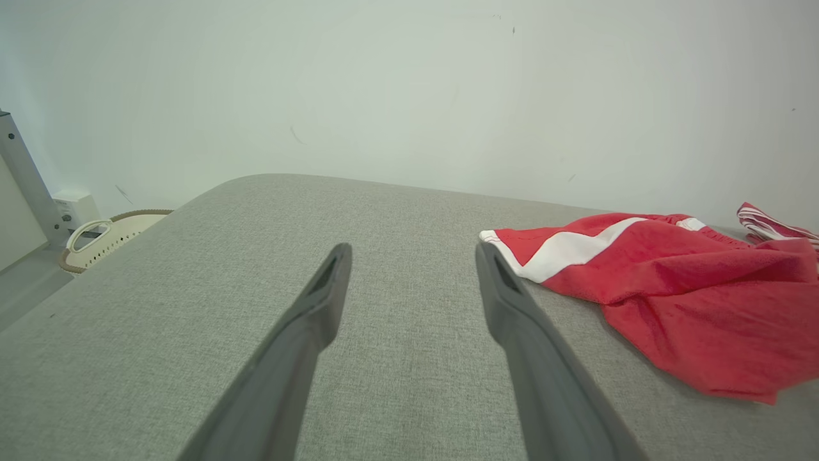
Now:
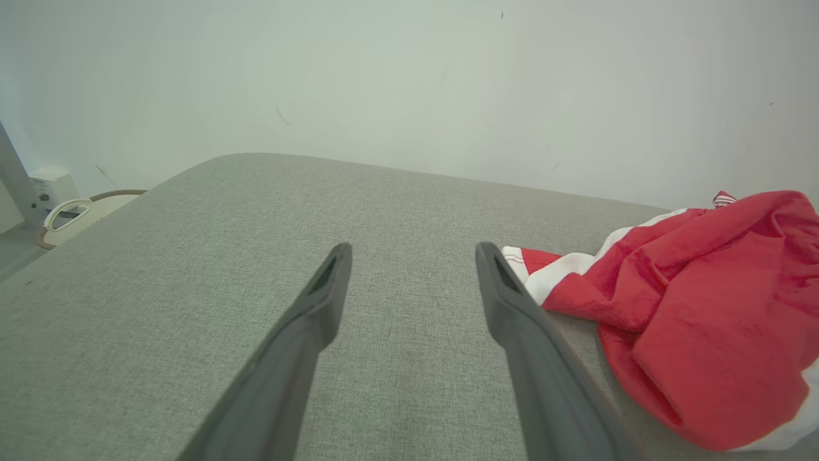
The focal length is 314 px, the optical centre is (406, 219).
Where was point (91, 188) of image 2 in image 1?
[111, 209]
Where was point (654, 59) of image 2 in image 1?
[671, 68]
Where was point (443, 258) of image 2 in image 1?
[462, 284]
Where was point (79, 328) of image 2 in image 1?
[102, 364]
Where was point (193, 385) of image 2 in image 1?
hidden
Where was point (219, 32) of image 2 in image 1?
[234, 56]
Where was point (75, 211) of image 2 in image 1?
[97, 231]
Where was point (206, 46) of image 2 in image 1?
[222, 69]
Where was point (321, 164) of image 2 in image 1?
[336, 185]
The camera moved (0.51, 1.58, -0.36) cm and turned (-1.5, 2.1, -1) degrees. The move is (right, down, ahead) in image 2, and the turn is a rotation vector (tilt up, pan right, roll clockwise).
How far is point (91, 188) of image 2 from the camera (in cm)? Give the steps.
Match in image 1: (111, 209)
Lens distortion: too large to triangulate
Depth by eye ≈ 70.0 cm
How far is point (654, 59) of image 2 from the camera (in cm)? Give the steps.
Match in image 1: (671, 68)
Lens distortion: too large to triangulate
Depth by eye ≈ 52.3 cm
